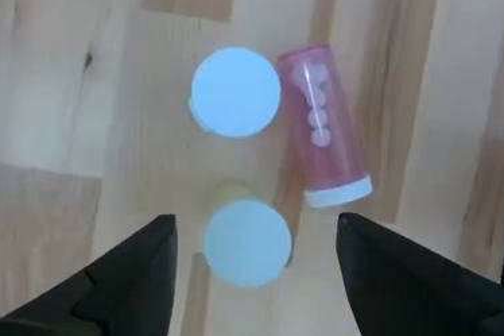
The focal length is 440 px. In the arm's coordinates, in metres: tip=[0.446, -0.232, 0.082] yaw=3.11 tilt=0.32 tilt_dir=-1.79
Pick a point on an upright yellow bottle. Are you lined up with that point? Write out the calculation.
Upright yellow bottle: at (247, 242)
Where the gripper would land: (248, 221)
Gap right in the image ~ -0.001 m
Gap up in the image ~ -0.007 m
Image right, in the arm's axes = (cos(yaw), sin(yaw)) = (cos(3.11), sin(3.11)) = (-1.000, 0.032)
Image up, in the arm's axes = (-sin(yaw), cos(yaw)) = (-0.032, -1.000)
Move = gap right * image right + gap up * image up = -0.001 * (-1.000, 0.032) + (-0.007) * (-0.032, -1.000) = (0.001, 0.007) m
New position = tip + move = (0.446, -0.232) + (0.001, 0.007) = (0.447, -0.225) m
Length of the move = sqrt(0.001**2 + 0.007**2) = 0.007 m
Lined up (within 0.02 m)? 0.007 < 0.02, so yes
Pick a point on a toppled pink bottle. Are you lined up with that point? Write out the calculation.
Toppled pink bottle: at (324, 134)
Where the gripper would land: (248, 221)
Gap right in the image ~ 0.038 m
Gap up in the image ~ 0.026 m
Image right, in the arm's axes = (cos(yaw), sin(yaw)) = (cos(3.11), sin(3.11)) = (-1.000, 0.032)
Image up, in the arm's axes = (-sin(yaw), cos(yaw)) = (-0.032, -1.000)
Move = gap right * image right + gap up * image up = 0.038 * (-1.000, 0.032) + 0.026 * (-0.032, -1.000) = (-0.039, -0.025) m
New position = tip + move = (0.446, -0.232) + (-0.039, -0.025) = (0.407, -0.257) m
Length of the move = sqrt((-0.039)**2 + (-0.025)**2) = 0.046 m
Lined up (within 0.02 m)? 0.046 >= 0.02, so no
